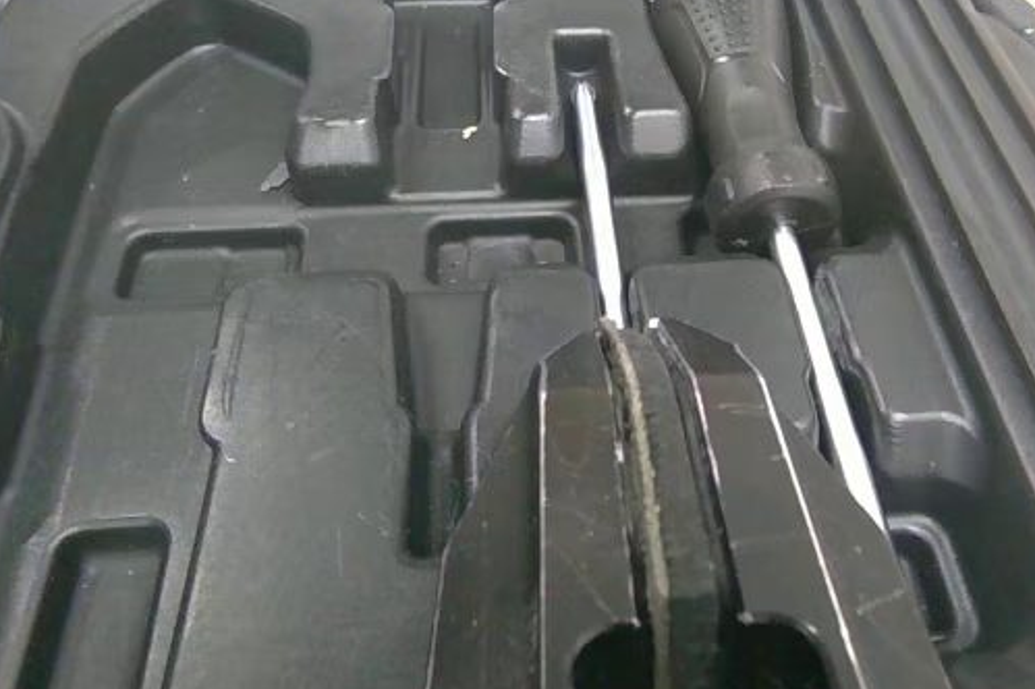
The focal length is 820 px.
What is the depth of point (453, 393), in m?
0.112
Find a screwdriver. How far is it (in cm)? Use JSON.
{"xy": [716, 7], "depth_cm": 14.7}
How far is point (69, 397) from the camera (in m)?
0.114
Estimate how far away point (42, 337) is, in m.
0.117
